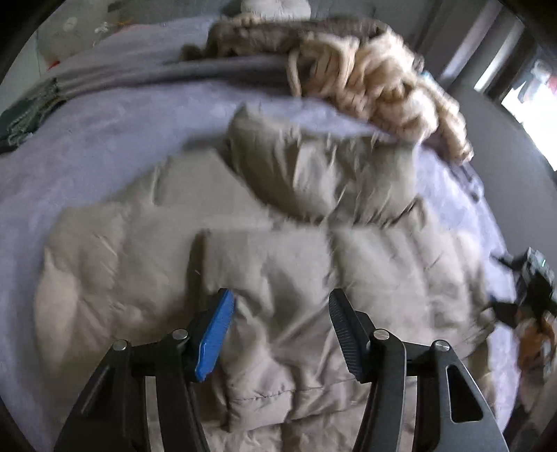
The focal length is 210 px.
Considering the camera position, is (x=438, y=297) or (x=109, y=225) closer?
(x=109, y=225)

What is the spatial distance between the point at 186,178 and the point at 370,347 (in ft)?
0.574

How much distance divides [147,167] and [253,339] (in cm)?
20.7

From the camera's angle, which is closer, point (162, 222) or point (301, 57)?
point (162, 222)

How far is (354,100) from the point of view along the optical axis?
365mm

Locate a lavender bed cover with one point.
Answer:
(86, 146)

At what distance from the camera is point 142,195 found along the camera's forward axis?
14.9cm

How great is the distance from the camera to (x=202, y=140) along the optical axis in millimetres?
237

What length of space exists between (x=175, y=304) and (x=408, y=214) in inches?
9.92

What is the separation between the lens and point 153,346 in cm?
7.0

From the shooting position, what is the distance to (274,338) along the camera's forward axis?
13.1 centimetres

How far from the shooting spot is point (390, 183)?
202 millimetres

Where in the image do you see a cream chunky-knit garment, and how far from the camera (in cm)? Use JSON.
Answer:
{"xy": [379, 83], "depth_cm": 31.9}

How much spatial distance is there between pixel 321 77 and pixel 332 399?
0.460 meters

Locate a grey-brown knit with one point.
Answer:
(278, 35)

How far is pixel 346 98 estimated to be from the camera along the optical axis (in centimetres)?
36.5

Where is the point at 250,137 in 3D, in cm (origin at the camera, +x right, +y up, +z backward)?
(-2.6, 9.0, -18.0)

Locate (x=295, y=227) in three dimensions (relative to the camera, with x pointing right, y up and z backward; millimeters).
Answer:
(14, 7, -181)

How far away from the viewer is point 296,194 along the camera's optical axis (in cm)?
18.0

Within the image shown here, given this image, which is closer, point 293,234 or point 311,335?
point 311,335

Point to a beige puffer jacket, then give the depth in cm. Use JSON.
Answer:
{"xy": [243, 264], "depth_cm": 14.8}
